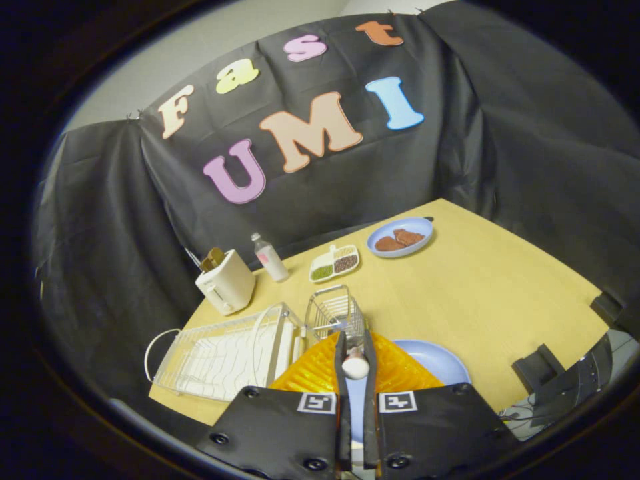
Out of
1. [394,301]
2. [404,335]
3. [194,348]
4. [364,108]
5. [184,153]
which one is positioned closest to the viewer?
[404,335]

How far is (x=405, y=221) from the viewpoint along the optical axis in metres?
0.674

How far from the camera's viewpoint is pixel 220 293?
0.638 meters

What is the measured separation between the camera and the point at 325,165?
89.0 centimetres

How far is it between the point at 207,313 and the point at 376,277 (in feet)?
2.312

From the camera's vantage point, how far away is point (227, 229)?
1064 mm

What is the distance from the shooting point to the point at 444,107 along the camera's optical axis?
67.0 centimetres

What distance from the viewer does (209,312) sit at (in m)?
0.771

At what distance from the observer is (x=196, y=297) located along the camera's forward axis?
3.588 ft

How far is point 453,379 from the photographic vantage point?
0.638ft

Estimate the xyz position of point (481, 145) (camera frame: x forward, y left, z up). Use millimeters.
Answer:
(699, -697, 510)

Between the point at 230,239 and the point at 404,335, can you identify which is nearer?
the point at 404,335

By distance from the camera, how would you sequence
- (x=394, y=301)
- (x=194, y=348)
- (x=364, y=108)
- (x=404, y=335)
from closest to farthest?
1. (x=404, y=335)
2. (x=394, y=301)
3. (x=194, y=348)
4. (x=364, y=108)

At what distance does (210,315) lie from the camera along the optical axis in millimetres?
741

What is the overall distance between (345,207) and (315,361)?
2.924 ft

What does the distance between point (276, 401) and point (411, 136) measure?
1008 mm

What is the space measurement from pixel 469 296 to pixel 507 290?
3.15 inches

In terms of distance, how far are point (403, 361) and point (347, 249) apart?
2.013 ft

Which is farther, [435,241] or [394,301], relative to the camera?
[435,241]

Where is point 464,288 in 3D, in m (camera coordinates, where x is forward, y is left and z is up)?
(0.355, -0.282, -0.110)

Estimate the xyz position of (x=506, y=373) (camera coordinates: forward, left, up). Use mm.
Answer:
(161, -252, -219)

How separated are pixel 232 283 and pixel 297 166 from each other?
603mm
